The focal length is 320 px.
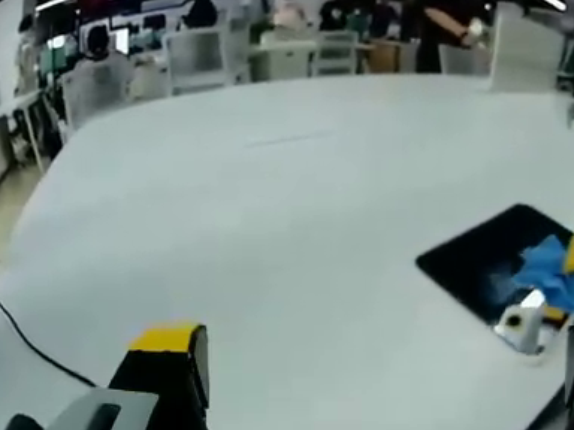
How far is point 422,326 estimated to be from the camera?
24.1cm

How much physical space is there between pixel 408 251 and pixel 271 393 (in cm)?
20.8

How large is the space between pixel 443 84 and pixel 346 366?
1293mm

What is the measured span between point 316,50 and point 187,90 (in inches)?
59.31

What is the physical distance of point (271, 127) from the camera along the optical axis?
682 millimetres

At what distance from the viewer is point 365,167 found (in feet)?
1.622

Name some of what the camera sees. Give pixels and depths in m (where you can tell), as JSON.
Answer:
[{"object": "mirror", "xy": [489, 253]}, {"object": "cloth", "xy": [556, 272], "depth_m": 0.231}, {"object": "black cable", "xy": [63, 369]}]

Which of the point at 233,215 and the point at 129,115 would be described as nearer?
the point at 233,215

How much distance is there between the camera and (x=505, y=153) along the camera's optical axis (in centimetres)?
52.9

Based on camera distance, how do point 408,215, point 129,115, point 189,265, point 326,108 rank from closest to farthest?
1. point 189,265
2. point 408,215
3. point 326,108
4. point 129,115

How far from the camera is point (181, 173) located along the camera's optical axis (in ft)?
1.698

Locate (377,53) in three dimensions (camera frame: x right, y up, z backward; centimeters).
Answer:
(94.8, 184.7, -316.5)

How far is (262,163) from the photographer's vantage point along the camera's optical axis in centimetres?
52.9

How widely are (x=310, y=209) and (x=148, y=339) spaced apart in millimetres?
320

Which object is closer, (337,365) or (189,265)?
(337,365)

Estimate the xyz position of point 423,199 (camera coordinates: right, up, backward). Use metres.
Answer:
(0.187, 0.020, -0.406)

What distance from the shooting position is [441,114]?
2.487 feet

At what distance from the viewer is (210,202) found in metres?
0.438
